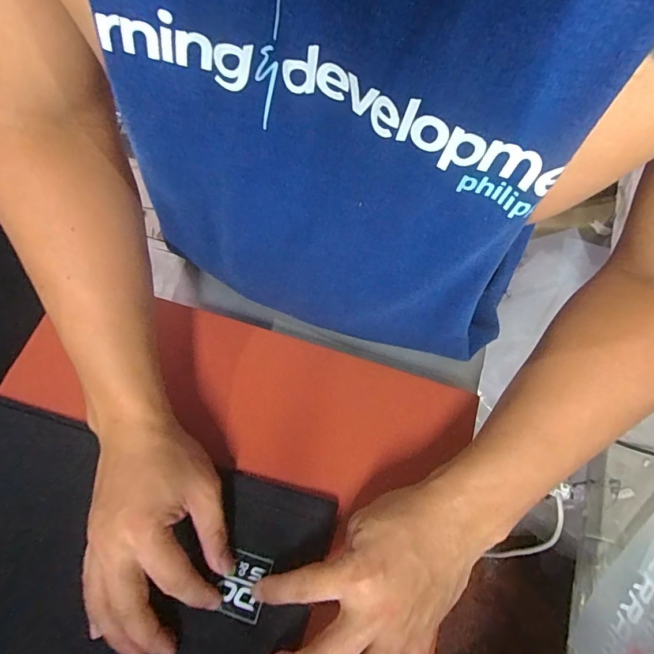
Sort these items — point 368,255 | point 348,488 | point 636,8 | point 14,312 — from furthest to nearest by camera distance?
point 14,312 → point 348,488 → point 368,255 → point 636,8

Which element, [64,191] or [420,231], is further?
[64,191]

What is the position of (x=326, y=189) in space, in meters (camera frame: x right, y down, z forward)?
(0.000, -0.070, 0.212)

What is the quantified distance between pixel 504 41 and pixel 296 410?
0.952ft

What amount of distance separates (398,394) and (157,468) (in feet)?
0.652

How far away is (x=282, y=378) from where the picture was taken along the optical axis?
370 mm

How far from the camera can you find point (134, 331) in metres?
0.294

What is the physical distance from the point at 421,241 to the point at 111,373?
22.1 cm

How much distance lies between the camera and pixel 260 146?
0.206 m

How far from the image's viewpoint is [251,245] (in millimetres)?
290

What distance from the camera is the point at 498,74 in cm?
13.7

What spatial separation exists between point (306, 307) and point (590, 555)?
1.315ft

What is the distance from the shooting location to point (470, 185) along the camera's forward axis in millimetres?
176

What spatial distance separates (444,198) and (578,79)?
6.5 centimetres

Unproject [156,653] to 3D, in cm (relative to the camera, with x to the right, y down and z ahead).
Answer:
(-11.1, 21.2, 27.0)

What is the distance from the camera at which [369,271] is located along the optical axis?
0.840 feet

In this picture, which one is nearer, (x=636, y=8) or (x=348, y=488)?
(x=636, y=8)

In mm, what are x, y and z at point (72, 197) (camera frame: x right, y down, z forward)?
(-162, -83, 266)

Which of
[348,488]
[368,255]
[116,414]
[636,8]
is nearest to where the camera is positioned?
[636,8]

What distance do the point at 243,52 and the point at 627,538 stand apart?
20.92 inches

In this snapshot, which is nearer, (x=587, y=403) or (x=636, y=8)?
(x=636, y=8)

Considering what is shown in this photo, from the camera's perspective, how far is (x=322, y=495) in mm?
327

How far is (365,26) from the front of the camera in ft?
0.468
